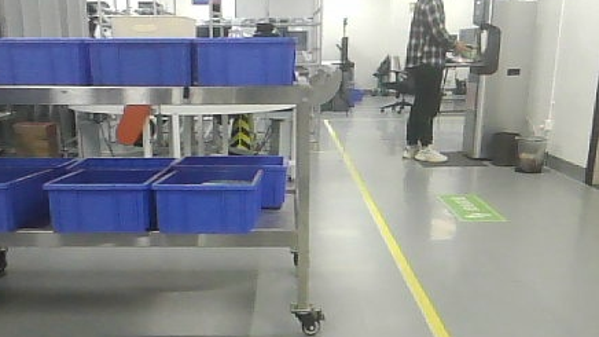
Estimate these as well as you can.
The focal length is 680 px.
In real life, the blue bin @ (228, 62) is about 33 cm long.
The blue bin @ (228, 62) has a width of 15 cm.
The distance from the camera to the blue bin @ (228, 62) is 223 cm.
